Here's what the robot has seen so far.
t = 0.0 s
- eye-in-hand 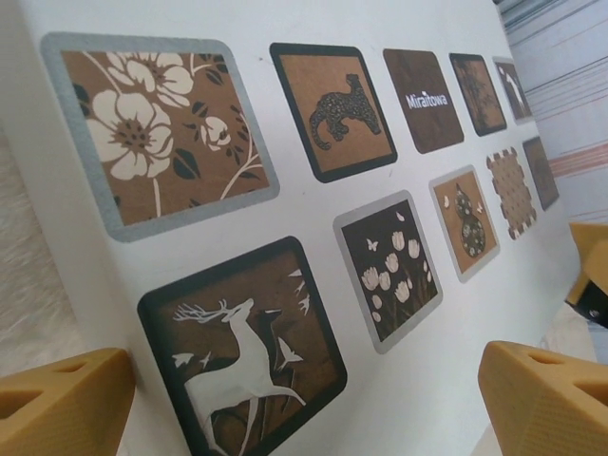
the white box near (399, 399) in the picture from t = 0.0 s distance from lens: 12 cm.
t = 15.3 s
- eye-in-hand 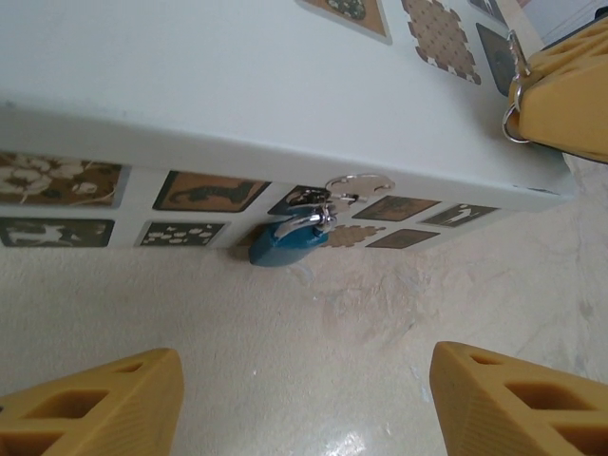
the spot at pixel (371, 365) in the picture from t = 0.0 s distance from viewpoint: 12 cm.
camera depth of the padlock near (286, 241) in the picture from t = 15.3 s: 13 cm.
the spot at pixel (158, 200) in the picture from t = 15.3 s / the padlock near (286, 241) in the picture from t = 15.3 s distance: 5 cm.
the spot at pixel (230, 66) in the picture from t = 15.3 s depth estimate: 8 cm.
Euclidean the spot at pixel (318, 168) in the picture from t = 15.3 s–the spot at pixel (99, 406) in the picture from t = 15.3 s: 7 cm.
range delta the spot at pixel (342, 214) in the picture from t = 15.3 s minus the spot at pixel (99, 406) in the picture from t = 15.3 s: 7 cm.
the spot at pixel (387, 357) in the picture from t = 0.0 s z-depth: 12 cm.
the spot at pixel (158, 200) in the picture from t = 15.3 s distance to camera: 10 cm.
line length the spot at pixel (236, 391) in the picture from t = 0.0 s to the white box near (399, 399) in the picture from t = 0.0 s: 6 cm.
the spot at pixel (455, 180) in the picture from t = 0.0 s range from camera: 17 cm.
